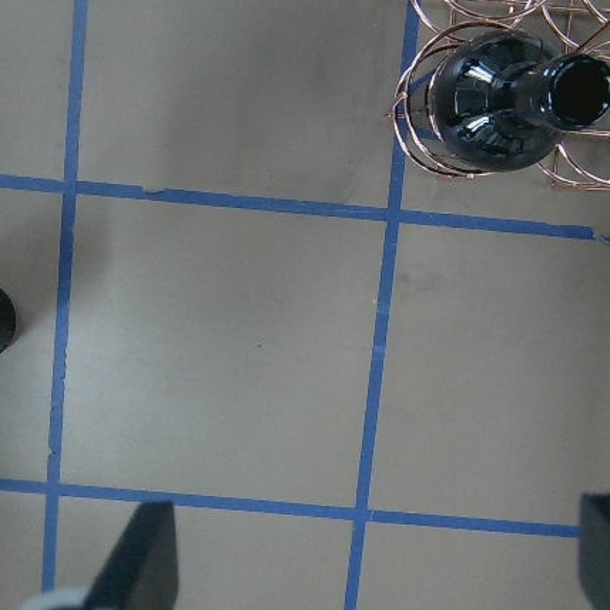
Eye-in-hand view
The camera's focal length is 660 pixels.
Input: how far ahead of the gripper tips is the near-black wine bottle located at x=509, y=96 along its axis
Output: About 5.5 inches.
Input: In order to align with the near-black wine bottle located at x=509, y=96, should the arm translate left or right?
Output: Right.
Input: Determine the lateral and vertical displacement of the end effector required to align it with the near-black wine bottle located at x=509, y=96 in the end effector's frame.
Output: Right by 2.7 inches, up by 4.6 inches.
